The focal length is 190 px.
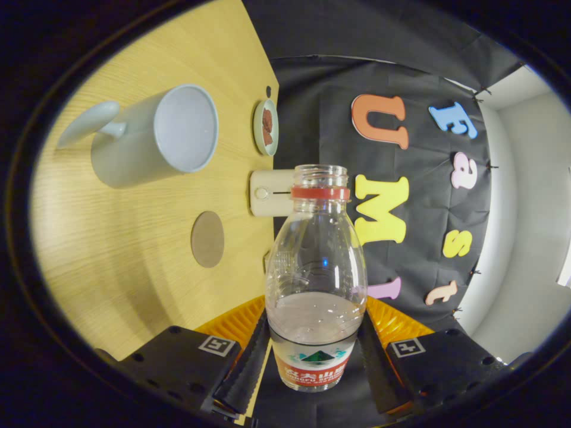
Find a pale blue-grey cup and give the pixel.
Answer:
[157, 134]

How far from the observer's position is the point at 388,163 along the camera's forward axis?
762 millimetres

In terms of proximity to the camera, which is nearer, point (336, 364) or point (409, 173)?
point (336, 364)

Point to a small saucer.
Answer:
(266,126)

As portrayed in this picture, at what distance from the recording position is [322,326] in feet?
0.272

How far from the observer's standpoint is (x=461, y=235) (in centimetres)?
80.9

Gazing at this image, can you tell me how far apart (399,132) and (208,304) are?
39.51 inches

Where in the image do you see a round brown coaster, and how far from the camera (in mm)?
(207,239), 284 mm

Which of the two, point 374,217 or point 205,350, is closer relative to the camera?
point 205,350

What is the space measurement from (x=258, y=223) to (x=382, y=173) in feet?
1.971

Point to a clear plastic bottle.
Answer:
(315, 267)

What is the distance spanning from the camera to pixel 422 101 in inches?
26.74

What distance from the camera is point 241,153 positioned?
1.390 ft

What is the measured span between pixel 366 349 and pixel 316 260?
67 mm

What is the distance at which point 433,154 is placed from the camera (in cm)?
73.8

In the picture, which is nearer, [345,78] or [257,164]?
[257,164]

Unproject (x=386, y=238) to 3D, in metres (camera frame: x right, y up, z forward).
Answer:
(0.473, -0.130, 0.828)

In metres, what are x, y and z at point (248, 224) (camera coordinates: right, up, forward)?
(-0.090, -0.030, 0.465)

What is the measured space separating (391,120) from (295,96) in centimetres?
46.4

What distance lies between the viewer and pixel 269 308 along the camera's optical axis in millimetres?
99

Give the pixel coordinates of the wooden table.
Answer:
[125,267]

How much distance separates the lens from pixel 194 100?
0.105 m
